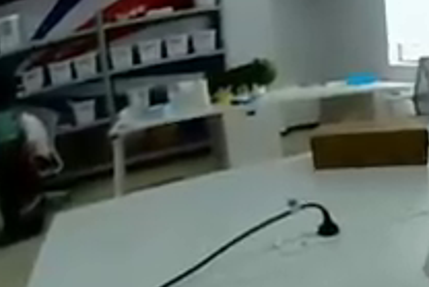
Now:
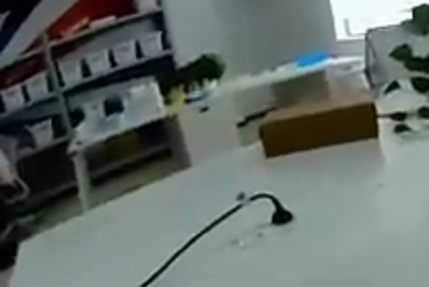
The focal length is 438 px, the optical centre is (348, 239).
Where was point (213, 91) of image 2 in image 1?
[261, 97]
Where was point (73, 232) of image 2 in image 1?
[107, 213]
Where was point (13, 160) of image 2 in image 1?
[52, 133]
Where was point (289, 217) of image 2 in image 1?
[335, 230]
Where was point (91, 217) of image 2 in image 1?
[126, 202]
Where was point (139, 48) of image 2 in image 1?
[191, 43]
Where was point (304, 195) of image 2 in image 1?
[351, 211]
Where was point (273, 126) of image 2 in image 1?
[325, 140]
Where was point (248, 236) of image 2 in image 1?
[292, 243]
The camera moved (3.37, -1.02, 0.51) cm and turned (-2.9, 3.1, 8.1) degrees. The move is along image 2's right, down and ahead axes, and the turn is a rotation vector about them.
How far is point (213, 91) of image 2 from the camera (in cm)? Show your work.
In image 1: (261, 97)
Lens distortion: too large to triangulate
Depth ≈ 313.9 cm
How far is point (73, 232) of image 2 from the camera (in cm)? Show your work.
In image 1: (107, 213)
Lens distortion: too large to triangulate
Depth ≈ 93.6 cm
